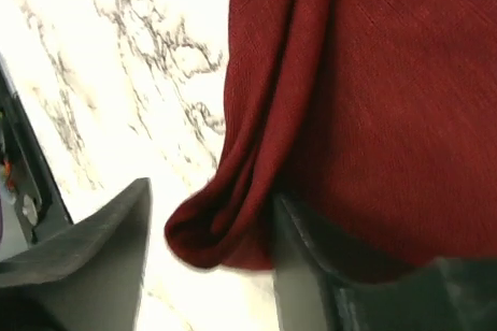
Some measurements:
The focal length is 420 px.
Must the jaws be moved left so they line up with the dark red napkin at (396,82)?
No.

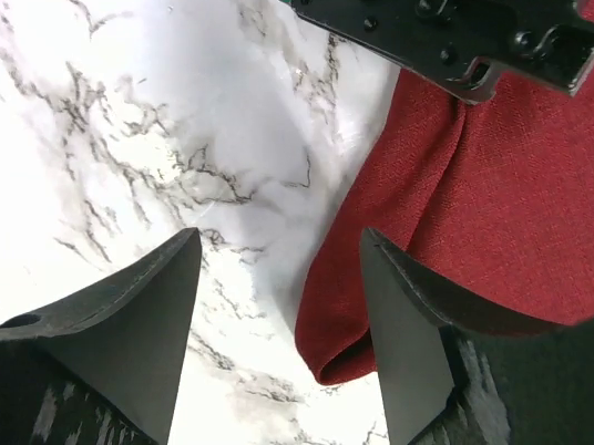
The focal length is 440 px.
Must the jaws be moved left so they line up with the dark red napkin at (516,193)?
No.

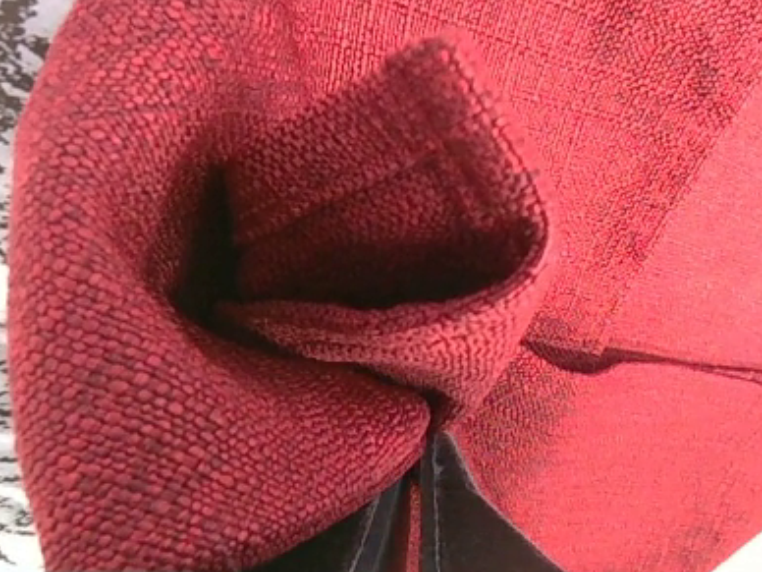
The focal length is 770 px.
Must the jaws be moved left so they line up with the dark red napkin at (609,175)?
No.

